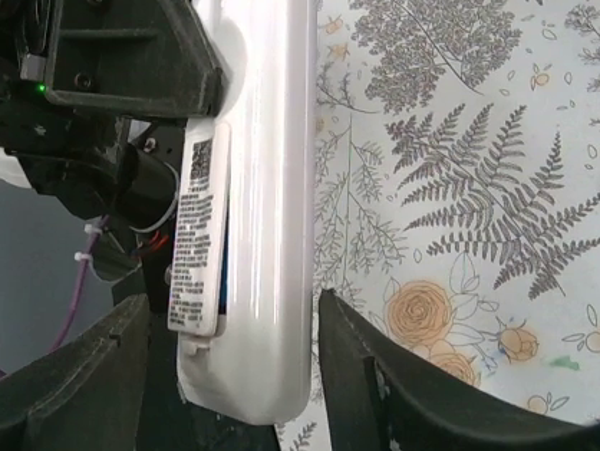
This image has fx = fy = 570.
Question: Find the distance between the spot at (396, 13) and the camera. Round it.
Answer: Approx. 17 inches

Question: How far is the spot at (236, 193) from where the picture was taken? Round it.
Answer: Approx. 6 inches

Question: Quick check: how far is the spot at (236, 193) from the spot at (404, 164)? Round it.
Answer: Approx. 10 inches

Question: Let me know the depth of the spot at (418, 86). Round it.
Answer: Approx. 16 inches

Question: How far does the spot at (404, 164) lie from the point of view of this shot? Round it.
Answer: Approx. 15 inches

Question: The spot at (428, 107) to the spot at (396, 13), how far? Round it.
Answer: Approx. 4 inches

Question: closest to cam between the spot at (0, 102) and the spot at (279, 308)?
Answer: The spot at (279, 308)

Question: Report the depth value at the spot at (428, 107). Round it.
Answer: Approx. 15 inches

